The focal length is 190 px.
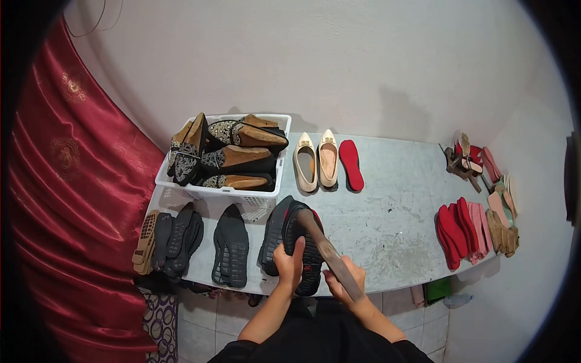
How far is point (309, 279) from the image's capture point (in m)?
0.377

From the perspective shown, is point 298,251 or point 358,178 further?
point 358,178

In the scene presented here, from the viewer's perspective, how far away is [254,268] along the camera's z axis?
20.96 inches

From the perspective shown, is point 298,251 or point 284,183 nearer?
point 298,251

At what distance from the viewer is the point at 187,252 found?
50.5 cm

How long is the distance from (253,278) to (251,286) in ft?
0.093

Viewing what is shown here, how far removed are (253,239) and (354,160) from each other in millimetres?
489

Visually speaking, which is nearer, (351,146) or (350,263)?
(350,263)

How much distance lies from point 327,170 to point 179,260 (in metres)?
0.613

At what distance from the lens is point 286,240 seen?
34.0 centimetres

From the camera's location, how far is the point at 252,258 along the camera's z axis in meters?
0.552

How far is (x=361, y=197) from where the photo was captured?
0.671 metres

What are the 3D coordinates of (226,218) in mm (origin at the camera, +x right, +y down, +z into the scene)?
(-230, 132, 587)

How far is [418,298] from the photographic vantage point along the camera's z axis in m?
0.962

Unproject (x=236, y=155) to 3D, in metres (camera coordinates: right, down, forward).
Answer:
(-0.170, -0.070, 0.522)

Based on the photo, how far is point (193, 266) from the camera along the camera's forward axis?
1.722 feet

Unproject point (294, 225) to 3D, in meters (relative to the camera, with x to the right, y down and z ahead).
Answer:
(-0.001, 0.085, 0.338)

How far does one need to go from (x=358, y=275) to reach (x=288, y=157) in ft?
1.916

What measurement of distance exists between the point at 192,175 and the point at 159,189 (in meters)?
0.334

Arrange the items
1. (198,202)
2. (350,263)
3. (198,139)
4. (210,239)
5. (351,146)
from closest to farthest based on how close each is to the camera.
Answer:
(350,263) < (198,139) < (210,239) < (198,202) < (351,146)

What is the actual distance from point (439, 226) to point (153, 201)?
3.954 feet

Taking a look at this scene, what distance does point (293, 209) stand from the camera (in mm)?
339

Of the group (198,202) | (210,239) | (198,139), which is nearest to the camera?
(198,139)
